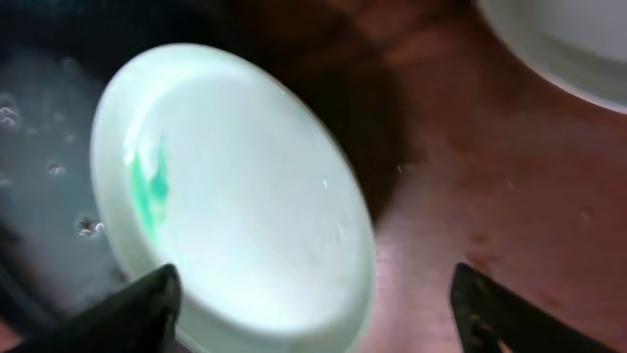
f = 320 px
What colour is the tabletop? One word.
Brown

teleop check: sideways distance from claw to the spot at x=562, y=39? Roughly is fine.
right by 10 centimeters

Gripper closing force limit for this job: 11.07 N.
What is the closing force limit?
The closing force limit is 11.07 N.

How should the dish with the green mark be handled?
Grip it gently but firmly by the rim and keep it steady so it doesn't slip or chip.

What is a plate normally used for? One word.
Eating

